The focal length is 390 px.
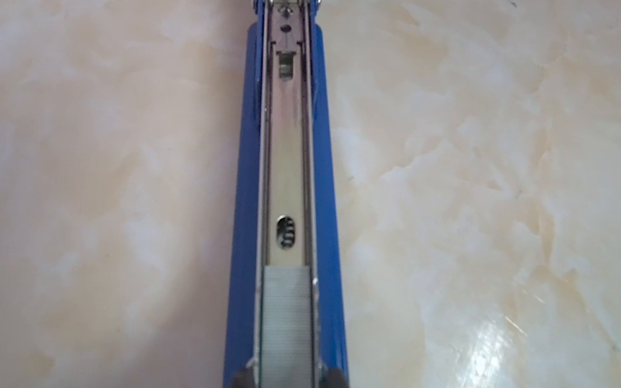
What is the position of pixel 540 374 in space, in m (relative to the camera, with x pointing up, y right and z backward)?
(-0.058, 0.079, -0.146)

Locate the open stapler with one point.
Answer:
[324, 179]

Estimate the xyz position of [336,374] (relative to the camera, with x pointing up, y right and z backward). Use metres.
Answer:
(-0.036, 0.005, -0.089)

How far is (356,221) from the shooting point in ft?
0.493

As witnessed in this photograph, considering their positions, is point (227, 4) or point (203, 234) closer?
point (203, 234)

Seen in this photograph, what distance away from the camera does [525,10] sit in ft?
0.691

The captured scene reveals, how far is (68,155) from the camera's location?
13.5 cm

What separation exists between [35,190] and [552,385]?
0.616ft

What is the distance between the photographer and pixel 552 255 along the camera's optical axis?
163mm

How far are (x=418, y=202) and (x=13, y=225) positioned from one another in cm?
14.4

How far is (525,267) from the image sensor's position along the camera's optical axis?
0.520ft

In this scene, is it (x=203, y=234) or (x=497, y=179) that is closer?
(x=203, y=234)

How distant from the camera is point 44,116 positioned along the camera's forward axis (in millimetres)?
138

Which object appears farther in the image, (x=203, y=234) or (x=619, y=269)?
(x=619, y=269)

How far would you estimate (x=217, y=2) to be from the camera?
171mm

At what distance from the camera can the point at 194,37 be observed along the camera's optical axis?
0.162 m

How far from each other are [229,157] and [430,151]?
0.083 metres

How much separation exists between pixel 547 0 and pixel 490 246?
145 millimetres
